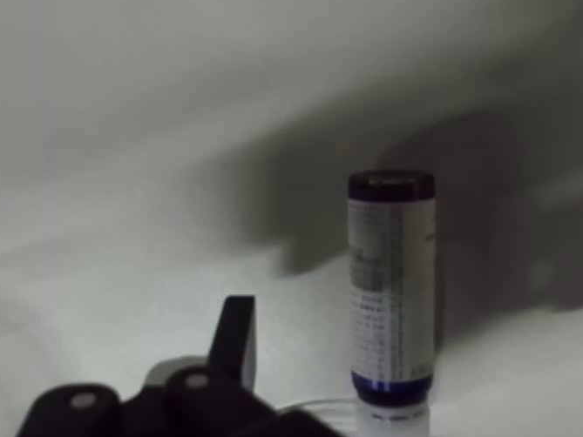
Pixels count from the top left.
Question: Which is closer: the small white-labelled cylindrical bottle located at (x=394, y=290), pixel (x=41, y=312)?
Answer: The small white-labelled cylindrical bottle located at (x=394, y=290).

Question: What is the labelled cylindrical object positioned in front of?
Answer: It is positioned in front of a pale surface on which dark shadows fall.

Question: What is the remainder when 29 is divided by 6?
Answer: The remainder is 5.

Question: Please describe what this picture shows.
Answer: The picture shows a cylindrical container with a printed pale label and dark ends against a shadowed, whitish surface, with part of a black gripper at the lower left.

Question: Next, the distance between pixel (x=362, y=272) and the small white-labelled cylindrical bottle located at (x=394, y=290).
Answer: Around 0.010 metres.

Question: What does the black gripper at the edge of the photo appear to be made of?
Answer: It appears to be made mainly of black plastic or coated metal.

